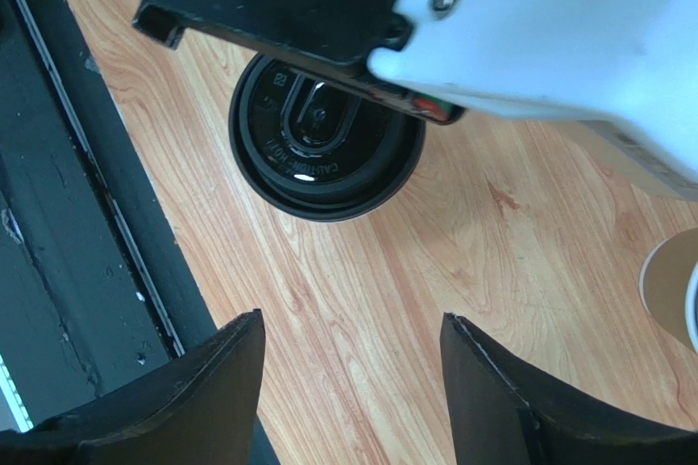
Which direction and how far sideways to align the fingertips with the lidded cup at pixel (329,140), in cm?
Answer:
1.0 centimetres left
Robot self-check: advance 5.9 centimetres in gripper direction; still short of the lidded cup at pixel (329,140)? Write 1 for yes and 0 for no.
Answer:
1
